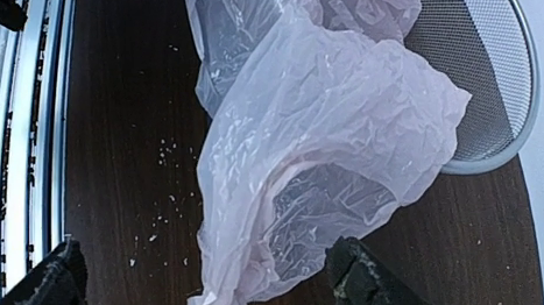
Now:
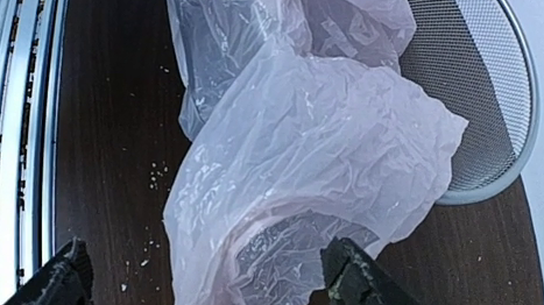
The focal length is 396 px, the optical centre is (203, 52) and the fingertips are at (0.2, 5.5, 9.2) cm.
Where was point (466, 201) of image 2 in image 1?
[469, 172]
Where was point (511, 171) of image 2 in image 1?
[510, 149]
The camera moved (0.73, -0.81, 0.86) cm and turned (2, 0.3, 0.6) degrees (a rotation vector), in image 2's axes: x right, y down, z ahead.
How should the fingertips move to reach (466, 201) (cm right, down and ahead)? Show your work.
Same point in image 1: (469, 172)
Lens distortion: too large to triangulate
Depth by eye ≈ 16.3 cm
Right of the camera ≈ 13.6 cm
Down from the camera ≈ 7.8 cm
Offset = (right, down, depth) - fingertips = (13.6, 7.8, 16.3) - (0.2, 5.5, 9.2) = (13.4, 2.3, 7.1) cm
Would closing now pinch that exact spot? no
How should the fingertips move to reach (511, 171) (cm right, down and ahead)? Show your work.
Same point in image 1: (510, 149)
Lens distortion: too large to triangulate
Depth by eye ≈ 17.5 cm
Right of the camera ≈ 18.1 cm
Down from the camera ≈ 7.0 cm
Offset = (right, down, depth) - fingertips = (18.1, 7.0, 17.5) - (0.2, 5.5, 9.2) = (17.9, 1.5, 8.3) cm
Would closing now pinch that exact spot? no
